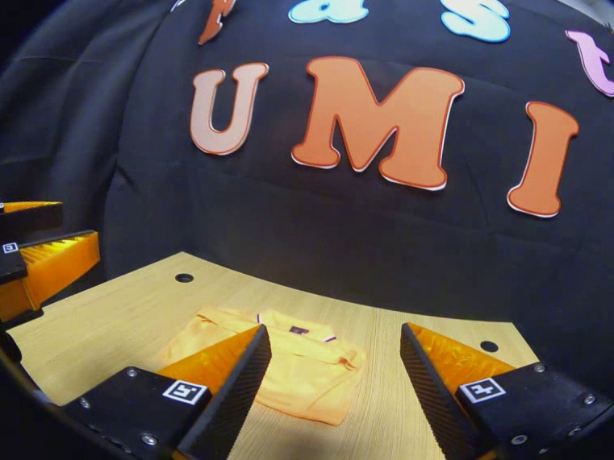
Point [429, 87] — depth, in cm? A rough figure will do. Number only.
42
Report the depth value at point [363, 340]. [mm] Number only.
482
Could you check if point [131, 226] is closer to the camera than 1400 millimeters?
yep
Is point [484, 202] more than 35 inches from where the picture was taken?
nope
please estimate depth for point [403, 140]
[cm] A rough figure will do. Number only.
48
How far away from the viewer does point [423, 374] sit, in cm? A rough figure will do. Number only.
9
